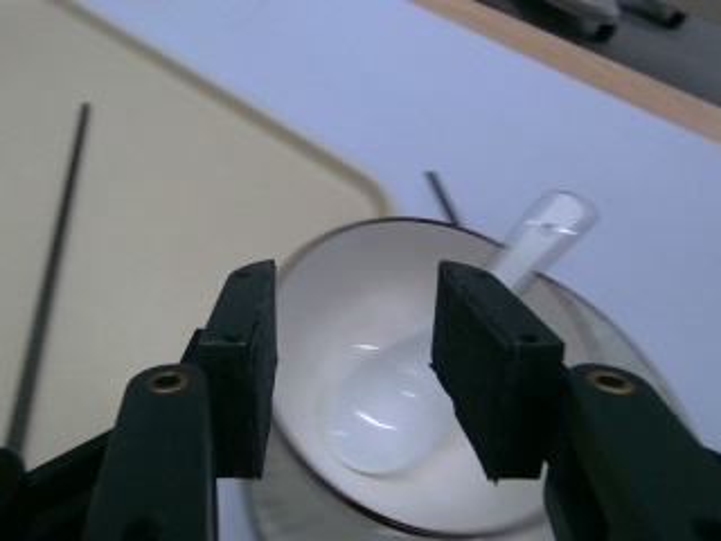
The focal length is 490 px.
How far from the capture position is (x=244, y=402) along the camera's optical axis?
7.3 centimetres

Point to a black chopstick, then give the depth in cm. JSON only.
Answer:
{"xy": [48, 271], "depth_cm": 22.7}

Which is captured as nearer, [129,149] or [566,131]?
[129,149]

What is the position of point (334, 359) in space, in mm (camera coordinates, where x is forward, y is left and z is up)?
(195, 11, -36)

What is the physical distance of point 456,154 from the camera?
32.8 centimetres

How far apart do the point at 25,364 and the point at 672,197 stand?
1.263ft

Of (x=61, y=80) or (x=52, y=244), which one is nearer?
(x=52, y=244)

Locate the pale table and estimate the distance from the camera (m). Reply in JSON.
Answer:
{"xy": [379, 91], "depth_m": 0.356}

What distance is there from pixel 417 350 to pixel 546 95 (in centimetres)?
27.4

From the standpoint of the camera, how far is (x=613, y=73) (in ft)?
1.466

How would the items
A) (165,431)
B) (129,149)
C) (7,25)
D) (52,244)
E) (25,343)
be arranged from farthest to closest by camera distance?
(7,25) > (129,149) > (52,244) > (25,343) > (165,431)

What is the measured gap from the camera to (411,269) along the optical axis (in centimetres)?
20.1

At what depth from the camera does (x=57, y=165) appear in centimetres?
26.6

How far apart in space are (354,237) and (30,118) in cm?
23.9

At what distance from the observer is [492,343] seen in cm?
8.0

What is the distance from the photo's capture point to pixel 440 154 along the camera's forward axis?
326 mm

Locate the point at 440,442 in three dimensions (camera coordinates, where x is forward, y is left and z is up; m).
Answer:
(0.187, -0.030, -0.065)

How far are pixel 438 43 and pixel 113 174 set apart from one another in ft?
0.913

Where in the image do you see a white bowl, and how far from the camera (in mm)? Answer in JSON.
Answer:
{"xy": [350, 305], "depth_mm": 201}

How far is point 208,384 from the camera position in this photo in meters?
0.069

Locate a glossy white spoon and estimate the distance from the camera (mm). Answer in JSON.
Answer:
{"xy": [402, 406], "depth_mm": 193}
